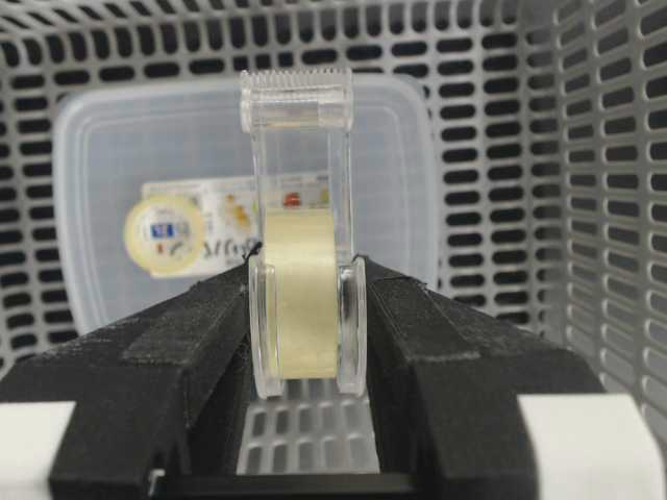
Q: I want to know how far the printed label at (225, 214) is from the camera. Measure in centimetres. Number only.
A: 36.9
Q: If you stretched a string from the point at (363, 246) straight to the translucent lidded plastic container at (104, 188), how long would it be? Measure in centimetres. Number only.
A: 14.7
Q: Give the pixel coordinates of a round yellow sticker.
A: (164, 234)
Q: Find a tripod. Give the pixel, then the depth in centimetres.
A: no tripod in this image
